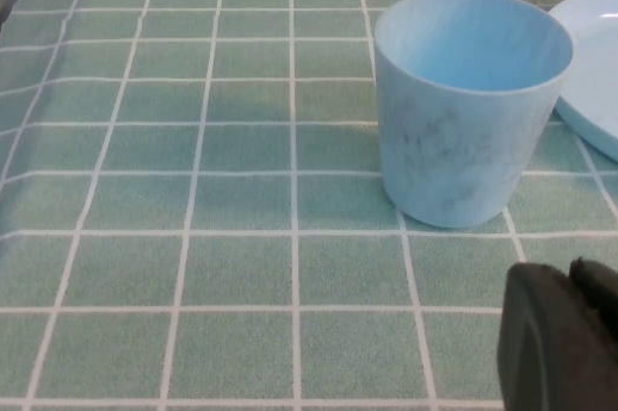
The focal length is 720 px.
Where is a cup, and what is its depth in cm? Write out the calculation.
Pixel: (473, 107)
Opposite edges: (377, 109), (551, 109)
Size in the image = 551 - 377 = 174 px
True size ≈ 7.0 cm
Distance = focal length · true size / size in the image = 720 · 7.0 / 174 = 29.0 cm
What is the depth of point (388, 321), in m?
0.297
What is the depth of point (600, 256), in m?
0.321
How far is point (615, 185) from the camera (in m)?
0.357
